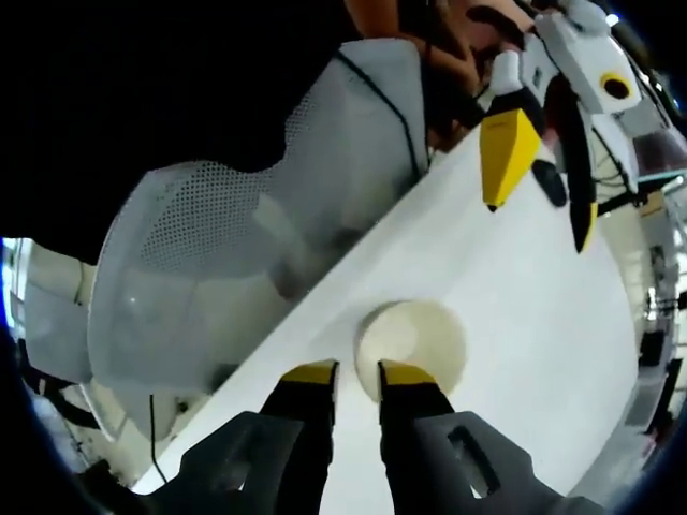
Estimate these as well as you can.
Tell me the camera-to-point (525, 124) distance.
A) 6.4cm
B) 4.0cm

A)

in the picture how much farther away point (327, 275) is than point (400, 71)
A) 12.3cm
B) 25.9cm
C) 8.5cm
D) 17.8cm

C)

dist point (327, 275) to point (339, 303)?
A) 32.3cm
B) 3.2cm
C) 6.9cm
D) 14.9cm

B)

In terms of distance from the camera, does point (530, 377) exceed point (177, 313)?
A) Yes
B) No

A)

